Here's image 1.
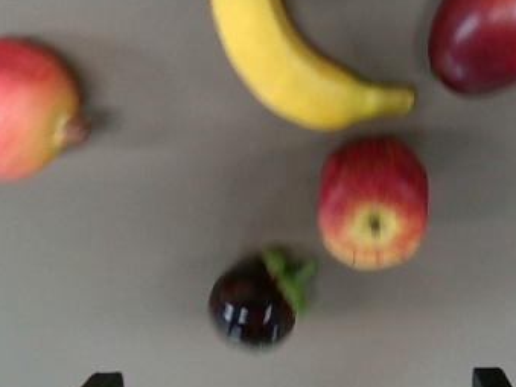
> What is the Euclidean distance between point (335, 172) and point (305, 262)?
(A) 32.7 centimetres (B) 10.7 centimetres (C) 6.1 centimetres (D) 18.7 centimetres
(B) 10.7 centimetres
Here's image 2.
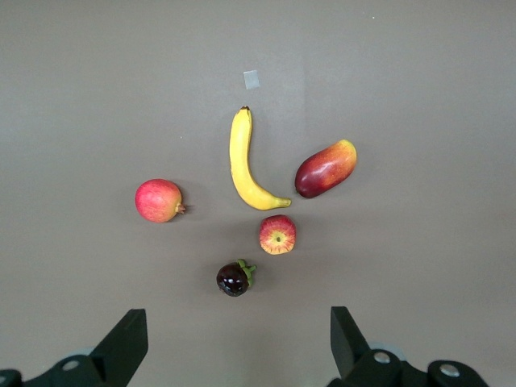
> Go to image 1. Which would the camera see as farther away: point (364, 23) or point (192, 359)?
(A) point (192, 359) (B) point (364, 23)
(A) point (192, 359)
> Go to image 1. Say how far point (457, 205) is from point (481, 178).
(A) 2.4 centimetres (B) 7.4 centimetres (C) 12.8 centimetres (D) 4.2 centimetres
(A) 2.4 centimetres
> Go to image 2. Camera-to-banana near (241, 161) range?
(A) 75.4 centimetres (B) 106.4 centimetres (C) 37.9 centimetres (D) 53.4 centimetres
(D) 53.4 centimetres
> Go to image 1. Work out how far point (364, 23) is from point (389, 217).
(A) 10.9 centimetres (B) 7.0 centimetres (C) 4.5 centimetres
(A) 10.9 centimetres
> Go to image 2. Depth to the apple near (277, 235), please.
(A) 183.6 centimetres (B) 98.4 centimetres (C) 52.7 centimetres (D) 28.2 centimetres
(C) 52.7 centimetres
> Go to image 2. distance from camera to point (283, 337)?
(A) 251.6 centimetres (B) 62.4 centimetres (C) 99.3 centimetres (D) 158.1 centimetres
(B) 62.4 centimetres
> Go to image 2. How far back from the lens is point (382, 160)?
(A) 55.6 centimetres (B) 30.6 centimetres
(A) 55.6 centimetres
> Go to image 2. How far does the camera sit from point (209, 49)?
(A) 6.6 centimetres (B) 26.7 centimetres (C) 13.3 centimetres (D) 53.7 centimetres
(D) 53.7 centimetres
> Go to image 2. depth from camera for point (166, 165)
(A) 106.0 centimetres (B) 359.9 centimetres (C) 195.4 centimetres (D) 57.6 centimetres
(D) 57.6 centimetres
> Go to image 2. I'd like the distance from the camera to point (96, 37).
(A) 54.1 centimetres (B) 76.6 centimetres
(A) 54.1 centimetres
